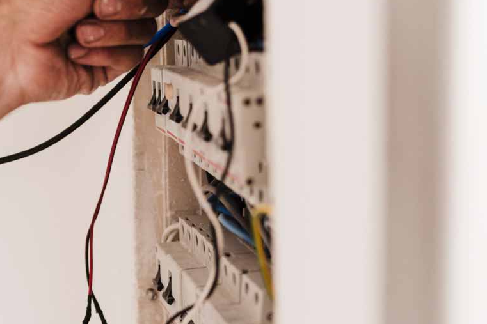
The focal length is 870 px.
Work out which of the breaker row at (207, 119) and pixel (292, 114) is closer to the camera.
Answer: pixel (292, 114)
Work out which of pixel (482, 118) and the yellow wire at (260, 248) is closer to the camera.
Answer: pixel (482, 118)
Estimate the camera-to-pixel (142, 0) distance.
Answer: 19.5 inches
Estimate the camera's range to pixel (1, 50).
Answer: 20.8 inches
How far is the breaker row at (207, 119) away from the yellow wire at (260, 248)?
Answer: 2.6 inches
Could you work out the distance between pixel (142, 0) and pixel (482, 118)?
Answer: 8.3 inches
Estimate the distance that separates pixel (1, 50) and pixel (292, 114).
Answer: 9.2 inches
